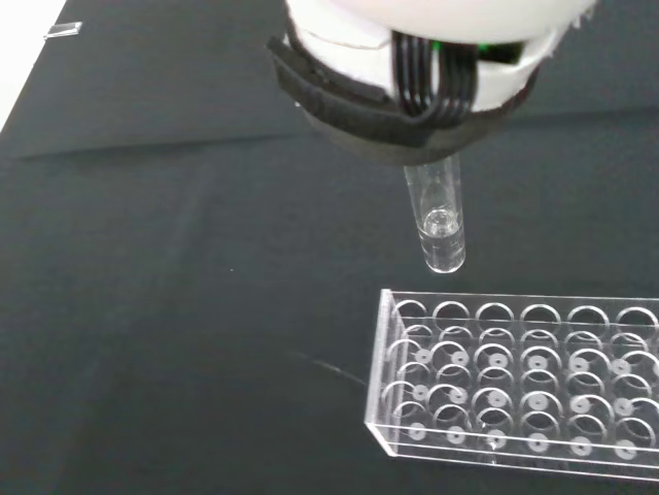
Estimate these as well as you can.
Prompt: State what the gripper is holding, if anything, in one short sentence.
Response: It is holding a clear tube with some colorless liquid in it.

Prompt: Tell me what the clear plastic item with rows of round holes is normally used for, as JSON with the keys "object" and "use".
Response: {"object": "test tube rack", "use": "holding test tubes upright"}

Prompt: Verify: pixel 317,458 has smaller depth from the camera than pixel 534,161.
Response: yes

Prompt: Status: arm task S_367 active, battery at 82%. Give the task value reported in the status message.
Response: S_367

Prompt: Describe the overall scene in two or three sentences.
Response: A white robotic gripper with a black band and dark cables reaches in from the top over a surface covered with dark cloth. A clear tube with some colorless liquid in it hangs below the gripper. At the lower right is a clear plastic holder with rows of round holes.

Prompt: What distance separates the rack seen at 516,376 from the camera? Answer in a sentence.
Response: The camera is 0.404 meters from the rack seen at 516,376.

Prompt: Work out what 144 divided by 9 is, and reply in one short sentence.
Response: 144 divided by 9 is 16.

